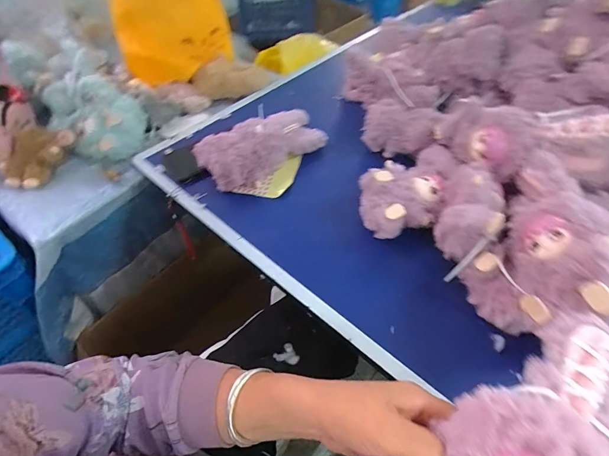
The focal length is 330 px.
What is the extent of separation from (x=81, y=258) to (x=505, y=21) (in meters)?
0.855

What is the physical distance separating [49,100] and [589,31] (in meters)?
0.966

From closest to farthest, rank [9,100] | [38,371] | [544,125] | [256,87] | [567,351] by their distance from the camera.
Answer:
[567,351] < [38,371] < [544,125] < [9,100] < [256,87]

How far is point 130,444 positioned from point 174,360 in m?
0.078

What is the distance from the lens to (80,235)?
0.564 meters

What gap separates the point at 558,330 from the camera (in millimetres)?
260

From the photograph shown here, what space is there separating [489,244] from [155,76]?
80.7 cm

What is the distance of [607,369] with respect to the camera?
0.230 metres

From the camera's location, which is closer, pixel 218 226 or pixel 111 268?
pixel 218 226

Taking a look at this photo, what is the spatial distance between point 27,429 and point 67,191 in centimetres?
47.1

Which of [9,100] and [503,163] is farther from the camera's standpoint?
[9,100]

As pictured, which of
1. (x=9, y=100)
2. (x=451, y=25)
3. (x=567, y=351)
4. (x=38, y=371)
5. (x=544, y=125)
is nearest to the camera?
(x=567, y=351)

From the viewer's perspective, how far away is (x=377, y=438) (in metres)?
0.236

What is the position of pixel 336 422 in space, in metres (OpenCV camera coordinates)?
(0.024, 0.149, 0.255)

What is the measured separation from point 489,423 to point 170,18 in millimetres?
752

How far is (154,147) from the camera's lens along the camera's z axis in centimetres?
61.9

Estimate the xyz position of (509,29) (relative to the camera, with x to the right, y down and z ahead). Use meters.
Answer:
(0.350, -0.338, 0.567)

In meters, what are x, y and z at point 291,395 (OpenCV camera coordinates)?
(-0.011, 0.141, 0.279)

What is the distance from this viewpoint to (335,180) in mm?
602

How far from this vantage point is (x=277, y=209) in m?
0.555

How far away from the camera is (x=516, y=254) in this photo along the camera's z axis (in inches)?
15.04

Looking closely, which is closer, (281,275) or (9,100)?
(281,275)

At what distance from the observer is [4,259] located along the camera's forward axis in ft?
1.652
